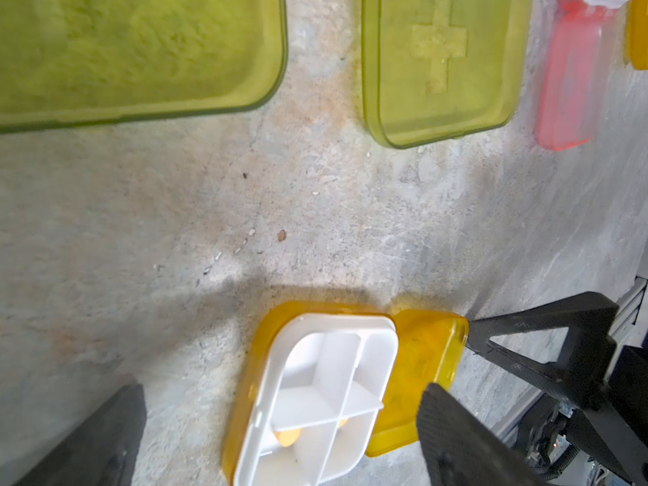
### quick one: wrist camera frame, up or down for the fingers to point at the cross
up

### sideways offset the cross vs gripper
6.1cm to the right

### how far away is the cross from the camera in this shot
12.3cm

